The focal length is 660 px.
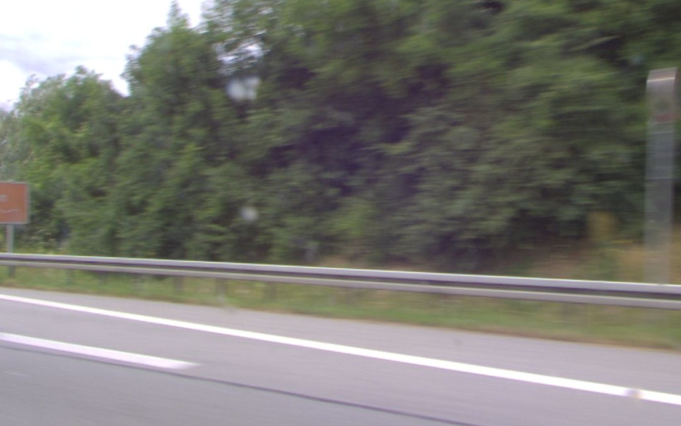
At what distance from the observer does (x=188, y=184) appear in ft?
64.7

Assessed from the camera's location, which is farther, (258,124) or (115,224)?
(115,224)

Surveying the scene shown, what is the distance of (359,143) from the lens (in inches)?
649

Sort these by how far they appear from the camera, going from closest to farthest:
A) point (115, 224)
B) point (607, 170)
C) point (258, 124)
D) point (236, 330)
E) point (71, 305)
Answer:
point (236, 330), point (607, 170), point (71, 305), point (258, 124), point (115, 224)

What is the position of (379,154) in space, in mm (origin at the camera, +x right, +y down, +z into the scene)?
(1003, -1418, 16793)

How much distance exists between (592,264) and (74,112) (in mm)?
22874

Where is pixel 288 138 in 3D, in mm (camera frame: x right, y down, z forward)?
(-1356, -1934, 18229)

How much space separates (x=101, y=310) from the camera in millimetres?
12595

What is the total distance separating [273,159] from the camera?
19.6 meters

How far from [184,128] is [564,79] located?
11038 millimetres

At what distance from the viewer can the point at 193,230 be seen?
63.2 feet

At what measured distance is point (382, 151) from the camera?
1471 centimetres

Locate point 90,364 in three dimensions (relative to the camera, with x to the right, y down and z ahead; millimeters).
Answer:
(-2817, 1647, 7816)

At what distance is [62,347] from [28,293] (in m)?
8.03

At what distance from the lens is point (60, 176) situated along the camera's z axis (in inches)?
982

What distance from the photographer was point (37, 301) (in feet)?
46.1

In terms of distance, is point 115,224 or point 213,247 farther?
point 115,224

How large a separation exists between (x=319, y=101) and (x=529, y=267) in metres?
7.05

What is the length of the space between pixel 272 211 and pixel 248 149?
2232mm

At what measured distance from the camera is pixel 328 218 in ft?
55.8

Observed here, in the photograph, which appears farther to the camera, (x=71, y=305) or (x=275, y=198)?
(x=275, y=198)

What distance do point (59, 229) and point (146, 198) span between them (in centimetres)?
919

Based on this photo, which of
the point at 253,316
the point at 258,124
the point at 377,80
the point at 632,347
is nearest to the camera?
the point at 632,347
